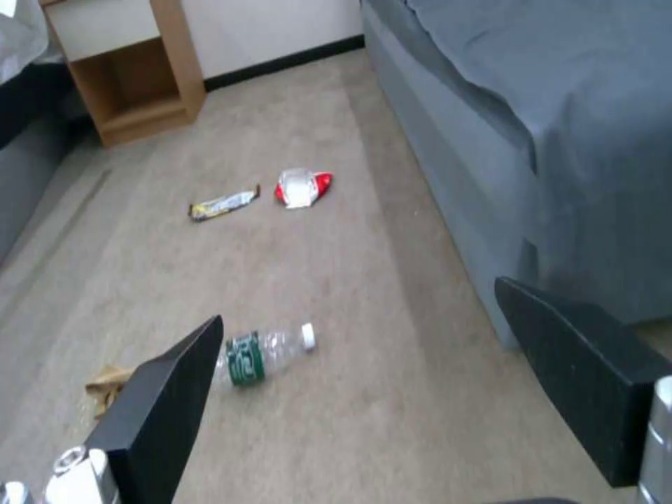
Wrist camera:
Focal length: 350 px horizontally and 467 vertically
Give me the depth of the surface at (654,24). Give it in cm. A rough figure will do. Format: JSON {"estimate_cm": 41}
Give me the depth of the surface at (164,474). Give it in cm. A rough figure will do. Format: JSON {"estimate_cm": 9}
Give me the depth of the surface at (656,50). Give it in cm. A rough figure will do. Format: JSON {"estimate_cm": 37}
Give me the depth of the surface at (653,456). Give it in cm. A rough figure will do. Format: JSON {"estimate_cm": 7}
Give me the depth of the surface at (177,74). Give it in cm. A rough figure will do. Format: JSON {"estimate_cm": 139}
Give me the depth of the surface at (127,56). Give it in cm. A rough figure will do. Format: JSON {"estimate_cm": 158}
